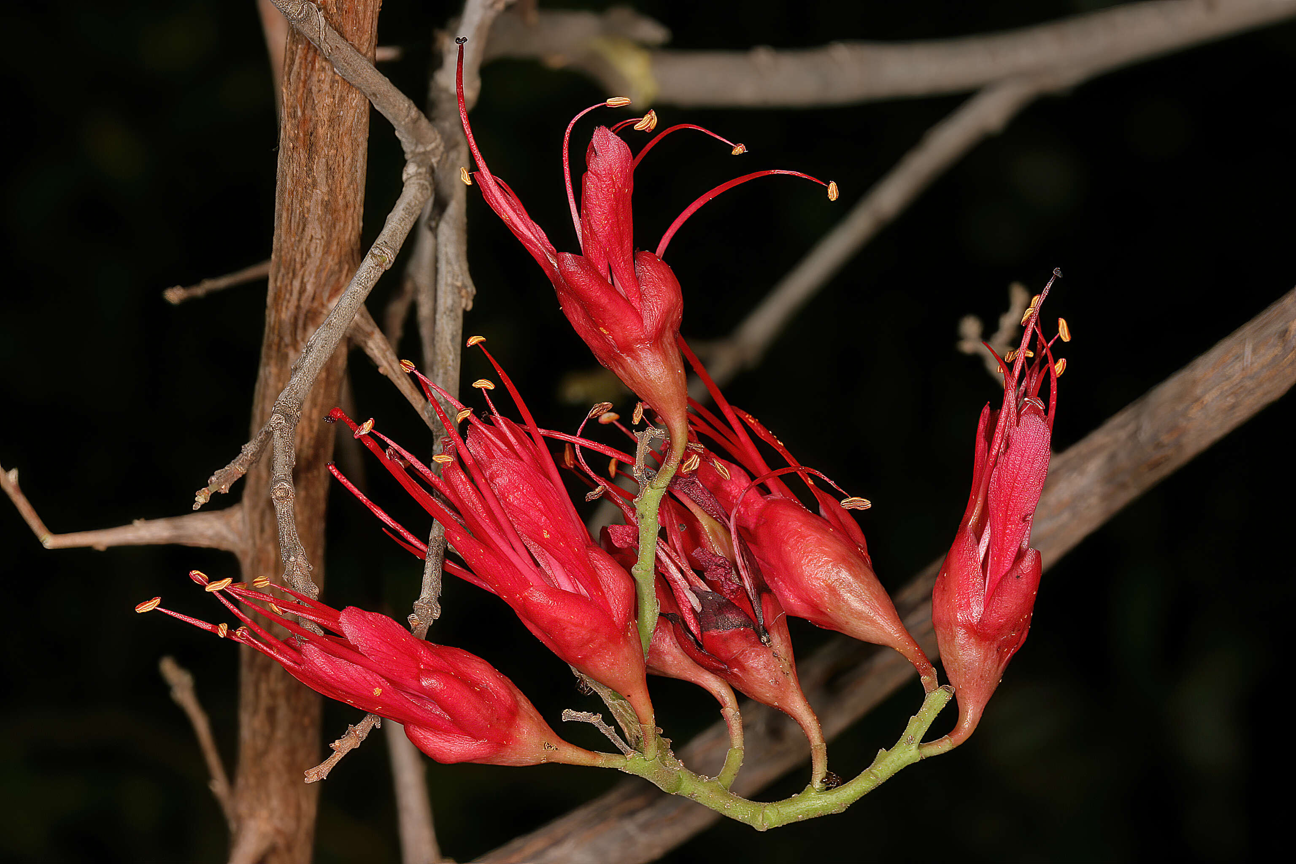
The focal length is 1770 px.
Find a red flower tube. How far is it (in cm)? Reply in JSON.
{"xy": [998, 531], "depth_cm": 14.9}
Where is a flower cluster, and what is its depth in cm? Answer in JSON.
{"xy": [682, 562], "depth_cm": 15.3}
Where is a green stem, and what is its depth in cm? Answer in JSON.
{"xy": [800, 801], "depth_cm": 14.6}
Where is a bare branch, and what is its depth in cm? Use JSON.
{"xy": [322, 356], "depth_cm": 14.7}
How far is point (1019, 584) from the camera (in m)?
0.149
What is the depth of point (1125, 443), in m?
0.194
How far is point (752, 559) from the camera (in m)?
0.155
